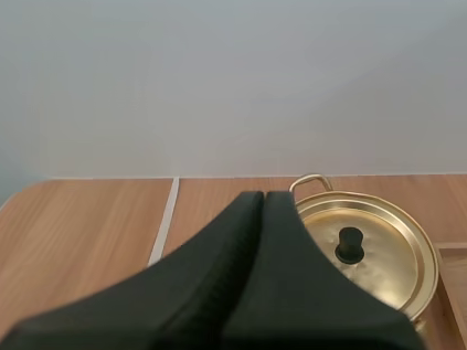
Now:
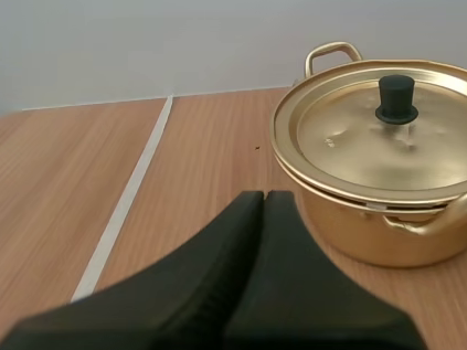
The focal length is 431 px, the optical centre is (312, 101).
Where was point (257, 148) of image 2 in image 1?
hidden
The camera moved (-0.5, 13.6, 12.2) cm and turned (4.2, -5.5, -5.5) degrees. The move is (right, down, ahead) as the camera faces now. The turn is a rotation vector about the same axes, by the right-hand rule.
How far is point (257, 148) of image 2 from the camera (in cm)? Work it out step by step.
Match in image 1: hidden, so can't triangulate
Depth ≈ 40.1 cm
